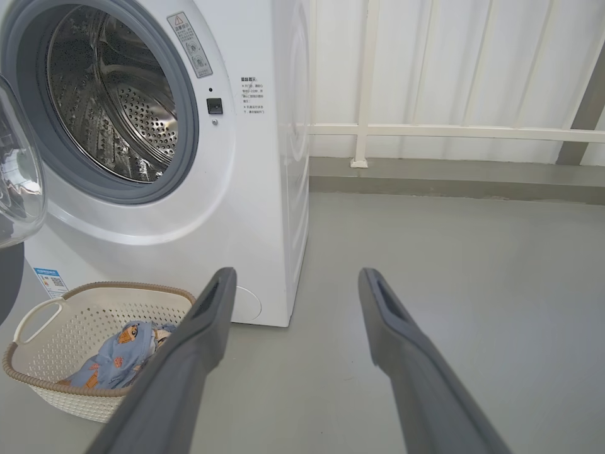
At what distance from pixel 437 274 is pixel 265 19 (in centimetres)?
68.1

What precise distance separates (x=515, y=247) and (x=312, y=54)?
2.905 feet

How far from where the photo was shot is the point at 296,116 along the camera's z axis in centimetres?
54.4

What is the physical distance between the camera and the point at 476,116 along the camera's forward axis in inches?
44.93

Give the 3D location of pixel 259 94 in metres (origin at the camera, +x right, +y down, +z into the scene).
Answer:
(-0.054, -0.165, 0.390)

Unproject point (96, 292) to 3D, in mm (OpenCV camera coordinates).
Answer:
(-392, 126, 574)

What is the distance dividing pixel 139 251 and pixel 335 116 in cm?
89.7

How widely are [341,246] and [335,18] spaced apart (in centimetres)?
75.5

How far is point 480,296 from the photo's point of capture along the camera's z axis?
723mm

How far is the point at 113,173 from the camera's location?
1.789 ft

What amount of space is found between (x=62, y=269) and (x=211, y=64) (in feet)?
1.719

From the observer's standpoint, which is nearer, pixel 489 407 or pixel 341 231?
pixel 489 407

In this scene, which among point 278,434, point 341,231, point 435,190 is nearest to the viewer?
point 278,434

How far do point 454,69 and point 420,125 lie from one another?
20.6 centimetres

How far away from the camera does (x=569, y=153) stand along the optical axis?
1190 millimetres

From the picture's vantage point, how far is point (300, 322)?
656 millimetres

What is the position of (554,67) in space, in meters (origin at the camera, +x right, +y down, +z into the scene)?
(0.818, -0.518, 1.025)

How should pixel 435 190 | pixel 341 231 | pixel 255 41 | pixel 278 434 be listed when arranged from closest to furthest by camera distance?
1. pixel 255 41
2. pixel 278 434
3. pixel 341 231
4. pixel 435 190

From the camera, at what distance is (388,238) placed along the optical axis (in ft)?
3.078

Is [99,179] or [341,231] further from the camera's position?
[341,231]

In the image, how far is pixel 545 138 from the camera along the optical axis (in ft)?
3.686

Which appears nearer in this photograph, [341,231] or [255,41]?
[255,41]

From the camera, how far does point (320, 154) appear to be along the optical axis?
4.283 ft
